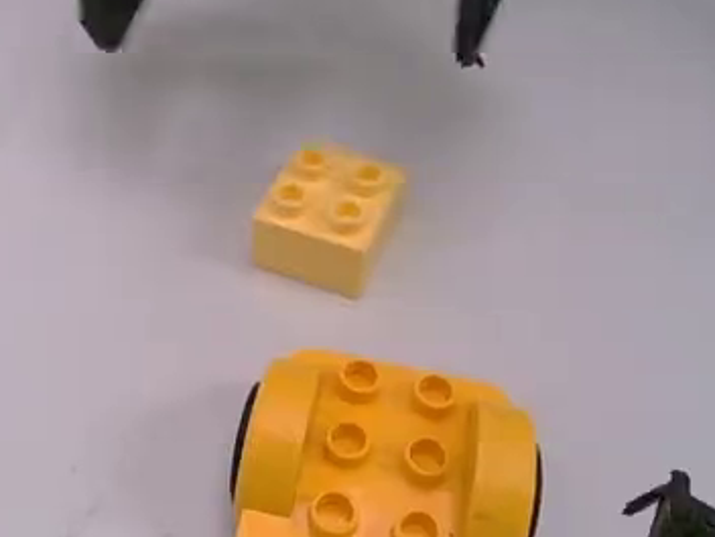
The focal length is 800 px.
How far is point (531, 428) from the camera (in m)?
0.156
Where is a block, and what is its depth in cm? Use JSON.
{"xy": [328, 212], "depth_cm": 21.4}
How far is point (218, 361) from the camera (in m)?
0.205
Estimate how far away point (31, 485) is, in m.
0.181
